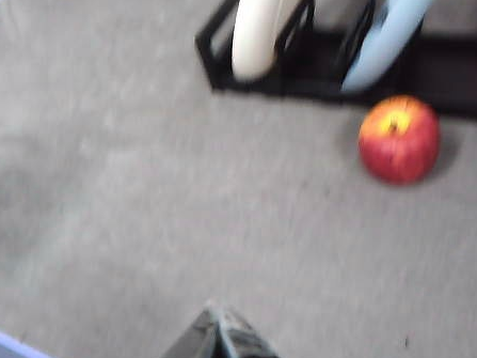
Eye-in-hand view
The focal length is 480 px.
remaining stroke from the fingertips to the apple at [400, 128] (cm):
30.0
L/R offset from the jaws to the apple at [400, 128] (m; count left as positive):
-0.156
